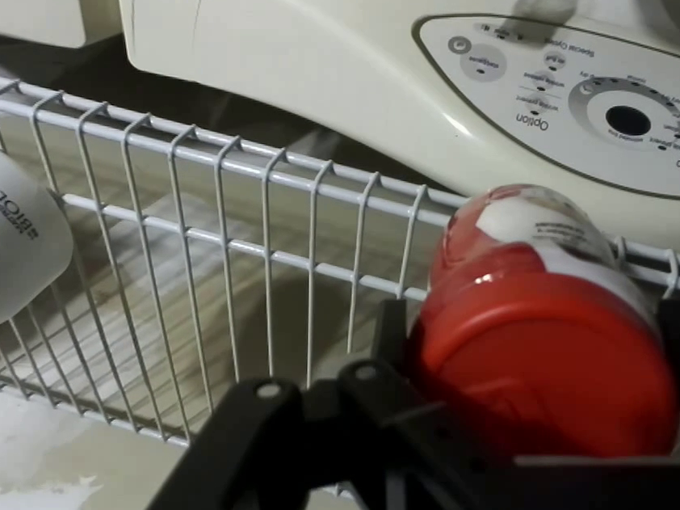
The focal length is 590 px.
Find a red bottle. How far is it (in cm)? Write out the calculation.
Pixel: (537, 355)
Opposite edges: (417, 321), (653, 321)
Size in the image = 653 − 417 = 236 px
True size ≈ 5.4 cm
Distance from the camera = focal length × true size ÷ size in the image = 590 × 5.4 ÷ 236 = 13.5 cm
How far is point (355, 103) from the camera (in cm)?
48.5
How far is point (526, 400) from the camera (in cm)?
13.1
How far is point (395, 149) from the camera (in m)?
0.48
